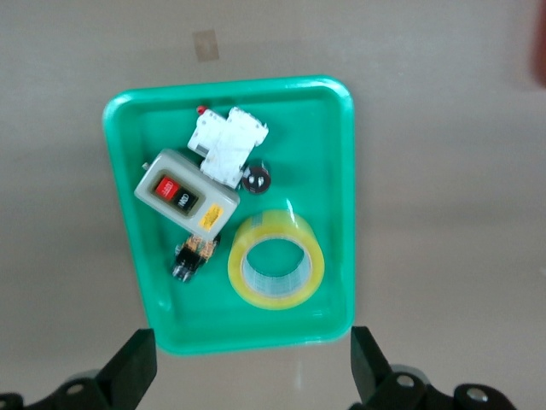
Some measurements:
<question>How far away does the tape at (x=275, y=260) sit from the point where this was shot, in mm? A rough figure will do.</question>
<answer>The depth is 430 mm.</answer>
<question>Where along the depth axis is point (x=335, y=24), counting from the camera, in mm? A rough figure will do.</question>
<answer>345 mm, roughly.</answer>
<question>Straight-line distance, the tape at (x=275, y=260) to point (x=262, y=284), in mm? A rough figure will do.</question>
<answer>~36 mm</answer>
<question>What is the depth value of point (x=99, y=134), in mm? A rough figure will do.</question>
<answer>That's 368 mm.</answer>
